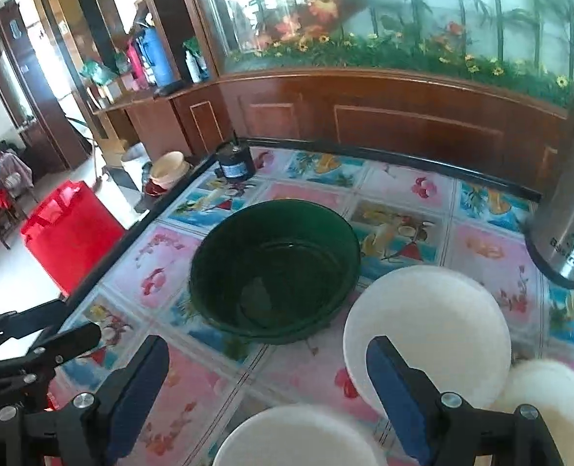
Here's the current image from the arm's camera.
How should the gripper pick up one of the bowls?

Pinch it gently by the rim and keep it level while lifting.

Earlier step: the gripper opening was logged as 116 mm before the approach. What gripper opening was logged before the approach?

116 mm

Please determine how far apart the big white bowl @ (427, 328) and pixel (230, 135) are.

1391 mm

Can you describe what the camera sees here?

Several bowls sit on a table covered with a colourful, patchwork-style floral pattern. Behind the table is a brown wooden panel with a glass pane and a strip of greenery and flowers above it. Black gripper parts show at the bottom of the view, and a bright red item hangs off to the left.

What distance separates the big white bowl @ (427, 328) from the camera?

255 mm

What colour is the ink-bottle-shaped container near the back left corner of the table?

It is mostly black.

